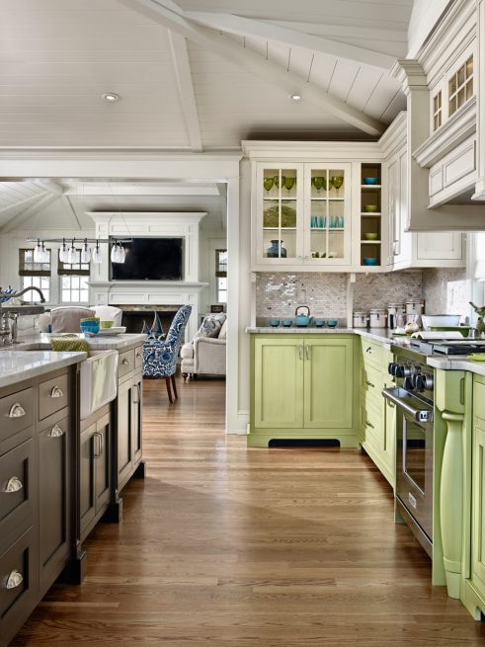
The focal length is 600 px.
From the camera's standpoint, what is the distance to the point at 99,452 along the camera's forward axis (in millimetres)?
2871

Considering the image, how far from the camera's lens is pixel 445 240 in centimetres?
410

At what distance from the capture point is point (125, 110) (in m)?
4.52

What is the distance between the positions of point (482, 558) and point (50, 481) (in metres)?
1.58

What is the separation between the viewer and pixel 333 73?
3.90 metres

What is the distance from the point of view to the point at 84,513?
8.73 feet

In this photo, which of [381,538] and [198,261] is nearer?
[381,538]

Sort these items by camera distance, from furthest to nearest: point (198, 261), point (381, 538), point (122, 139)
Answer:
point (198, 261), point (122, 139), point (381, 538)

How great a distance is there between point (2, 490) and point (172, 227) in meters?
9.31

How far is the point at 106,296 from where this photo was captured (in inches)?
431

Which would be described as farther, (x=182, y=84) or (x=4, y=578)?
(x=182, y=84)

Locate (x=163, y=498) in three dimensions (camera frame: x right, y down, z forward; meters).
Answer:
(-0.46, 1.02, 3.52)

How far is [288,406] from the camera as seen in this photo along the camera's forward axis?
4790 mm

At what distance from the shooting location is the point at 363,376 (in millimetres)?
4585

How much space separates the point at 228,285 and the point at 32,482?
342 centimetres

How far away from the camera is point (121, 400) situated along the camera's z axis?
333 cm

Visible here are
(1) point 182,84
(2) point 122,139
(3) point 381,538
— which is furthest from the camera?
(2) point 122,139

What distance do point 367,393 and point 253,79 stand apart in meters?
2.41

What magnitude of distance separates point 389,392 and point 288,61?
89.7 inches

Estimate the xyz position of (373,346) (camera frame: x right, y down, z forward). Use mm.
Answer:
(915, 157, 4119)

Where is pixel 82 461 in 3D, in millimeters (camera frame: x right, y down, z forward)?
(-689, 595, 2619)

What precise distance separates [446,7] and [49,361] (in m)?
2.28

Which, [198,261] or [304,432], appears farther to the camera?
[198,261]
